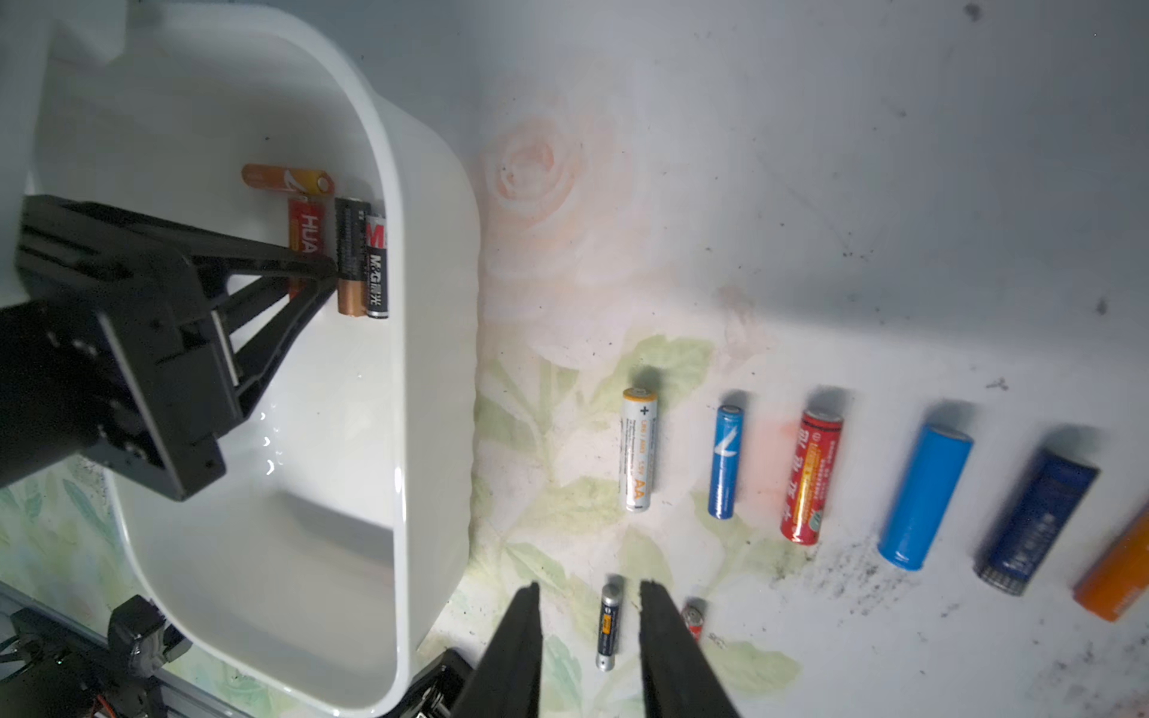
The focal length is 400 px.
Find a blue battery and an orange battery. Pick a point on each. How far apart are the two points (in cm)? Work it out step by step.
Blue battery: pixel (943, 447), depth ≈ 13.4 cm
Orange battery: pixel (273, 178), depth ≈ 18.2 cm
Gap in the image plane ≈ 28.0 cm
Depth gap = 18.2 − 13.4 = 4.8 cm
Distance = √(gap in the image plane² + depth gap²) = √(28.0² + 4.8²) = 28.4 cm
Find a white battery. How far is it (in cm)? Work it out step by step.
Pixel: (640, 402)
Edge pixels: (633, 511), (640, 388)
Apparent size = √((640 − 633)² + (511 − 388)²) = 123 px
Actual size ≈ 5.0 cm
Distance = focal length × actual size / apparent size = 400 × 5.0 / 123 = 16.3 cm
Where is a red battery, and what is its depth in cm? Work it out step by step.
Pixel: (820, 432)
Edge pixels: (797, 542), (823, 412)
Apparent size = √((823 − 797)² + (542 − 412)²) = 133 px
Actual size ≈ 4.9 cm
Distance = focal length × actual size / apparent size = 400 × 4.9 / 133 = 14.7 cm
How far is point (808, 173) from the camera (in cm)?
13.8
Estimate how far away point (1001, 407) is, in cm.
13.7
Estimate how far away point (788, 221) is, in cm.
14.3
